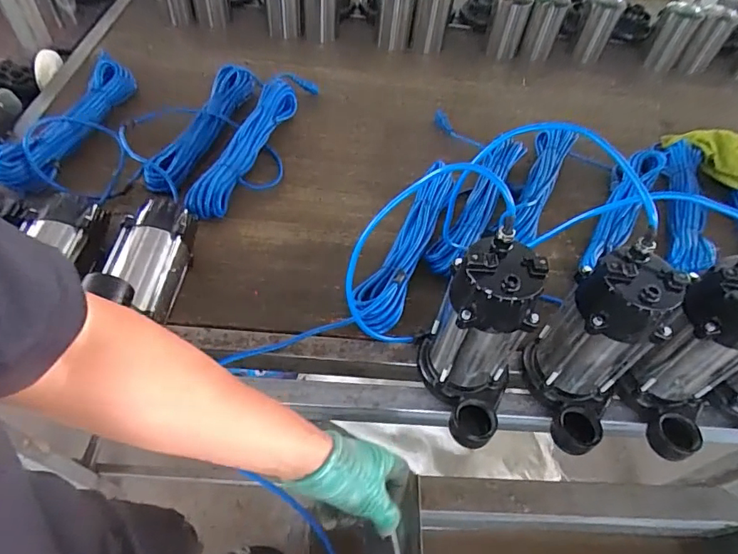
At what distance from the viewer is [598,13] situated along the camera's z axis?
1.183 metres

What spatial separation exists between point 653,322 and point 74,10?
1620 mm

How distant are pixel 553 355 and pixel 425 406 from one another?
7.14 inches

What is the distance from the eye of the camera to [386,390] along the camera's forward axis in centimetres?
64.8

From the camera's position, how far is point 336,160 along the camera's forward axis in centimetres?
94.8

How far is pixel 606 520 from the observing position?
1.963 ft

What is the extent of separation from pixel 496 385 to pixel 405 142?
22.44 inches

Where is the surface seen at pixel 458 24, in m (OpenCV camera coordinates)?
(0.247, -0.698, 1.314)

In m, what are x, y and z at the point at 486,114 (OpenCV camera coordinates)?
(0.282, -0.390, 1.141)

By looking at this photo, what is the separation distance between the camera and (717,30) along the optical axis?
1200 mm

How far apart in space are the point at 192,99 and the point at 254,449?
3.318ft

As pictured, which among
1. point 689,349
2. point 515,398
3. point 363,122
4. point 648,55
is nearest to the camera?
point 689,349

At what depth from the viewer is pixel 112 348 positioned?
35.9cm

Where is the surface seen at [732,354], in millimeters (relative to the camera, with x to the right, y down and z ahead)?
(419, 89, 550)

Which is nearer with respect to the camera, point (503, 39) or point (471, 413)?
point (471, 413)

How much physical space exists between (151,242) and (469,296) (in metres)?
0.448

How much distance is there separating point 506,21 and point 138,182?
0.965 m

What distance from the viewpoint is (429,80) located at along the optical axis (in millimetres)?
1138

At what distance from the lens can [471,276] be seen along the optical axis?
490 mm

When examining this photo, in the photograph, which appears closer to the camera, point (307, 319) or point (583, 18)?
point (307, 319)

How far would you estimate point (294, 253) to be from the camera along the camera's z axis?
31.61 inches

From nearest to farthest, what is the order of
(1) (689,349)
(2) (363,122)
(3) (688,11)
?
(1) (689,349), (2) (363,122), (3) (688,11)
